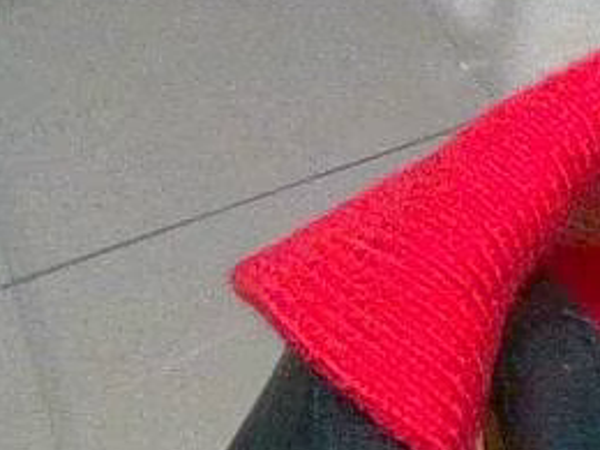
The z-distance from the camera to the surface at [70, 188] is 35.9 in.
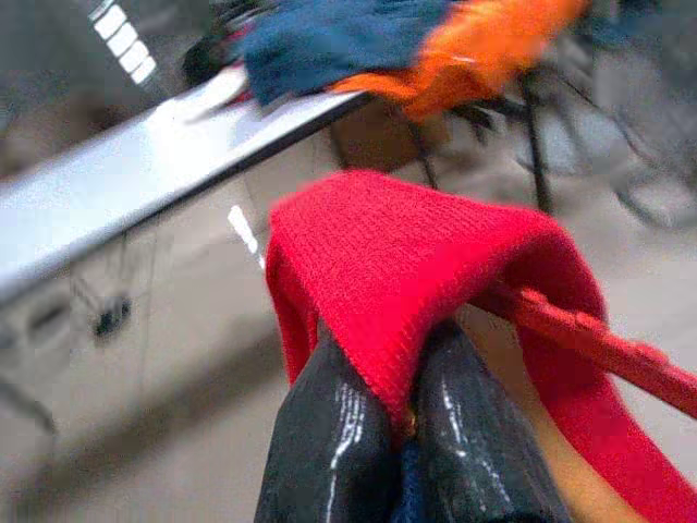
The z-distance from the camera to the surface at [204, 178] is 25.2 in.
